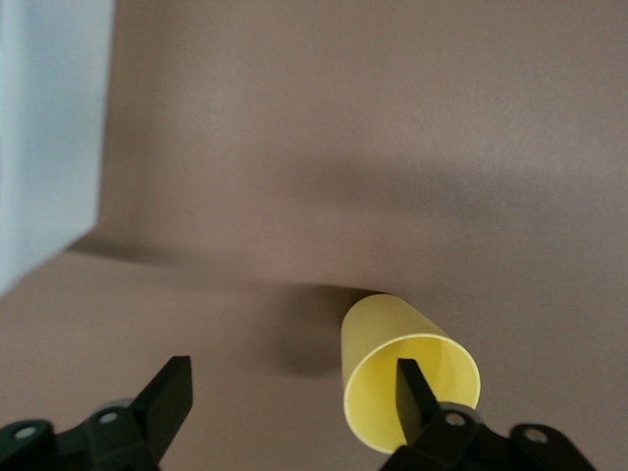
[INFO] gripper-frame in-plane TCP move to the cup: 49 millimetres right / 6 millimetres up
[INFO] fingertips to the cup along approach axis: 56 millimetres
